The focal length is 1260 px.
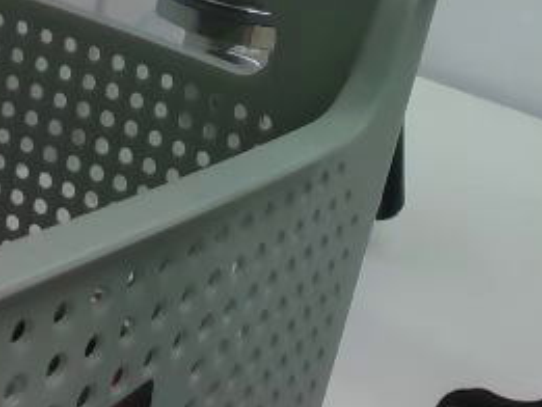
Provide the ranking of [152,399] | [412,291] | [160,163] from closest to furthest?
[152,399] → [160,163] → [412,291]

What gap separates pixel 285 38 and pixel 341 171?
9.4 cm

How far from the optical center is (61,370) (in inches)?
8.74

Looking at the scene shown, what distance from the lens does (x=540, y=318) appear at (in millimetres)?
588

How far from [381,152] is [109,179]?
0.433 feet

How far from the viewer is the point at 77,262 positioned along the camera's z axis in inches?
7.75

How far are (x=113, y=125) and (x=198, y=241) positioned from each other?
0.191m

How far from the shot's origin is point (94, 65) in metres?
0.431

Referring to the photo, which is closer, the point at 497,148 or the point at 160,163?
the point at 160,163

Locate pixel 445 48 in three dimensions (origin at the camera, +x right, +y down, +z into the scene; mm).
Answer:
(131, -116, 942)

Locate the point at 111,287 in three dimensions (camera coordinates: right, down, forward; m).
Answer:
(-0.028, 0.015, 0.225)

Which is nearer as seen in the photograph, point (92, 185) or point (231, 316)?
point (231, 316)

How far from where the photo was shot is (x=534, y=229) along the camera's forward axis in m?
0.692

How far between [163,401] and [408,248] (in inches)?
15.07

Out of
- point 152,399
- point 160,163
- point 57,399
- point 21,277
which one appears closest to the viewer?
point 21,277

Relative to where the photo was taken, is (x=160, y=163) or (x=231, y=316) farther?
(x=160, y=163)

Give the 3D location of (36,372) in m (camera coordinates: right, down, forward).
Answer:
(-0.039, 0.028, 0.215)

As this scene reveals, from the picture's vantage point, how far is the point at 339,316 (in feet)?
1.174

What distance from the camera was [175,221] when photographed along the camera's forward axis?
0.219 metres

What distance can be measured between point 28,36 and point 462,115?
48.2 cm

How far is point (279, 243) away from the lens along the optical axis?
0.948ft

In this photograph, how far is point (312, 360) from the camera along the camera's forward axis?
0.346 metres
